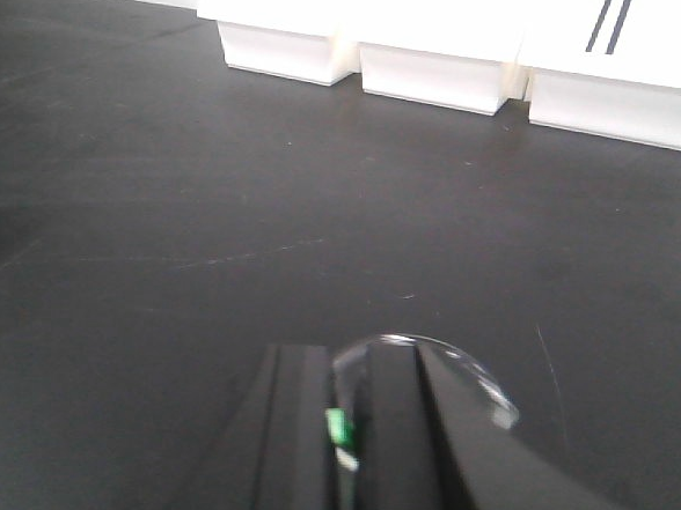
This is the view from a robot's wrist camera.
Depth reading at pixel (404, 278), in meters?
0.304m.
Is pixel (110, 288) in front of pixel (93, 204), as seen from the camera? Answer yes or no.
yes
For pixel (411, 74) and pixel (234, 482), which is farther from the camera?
That would be pixel (411, 74).
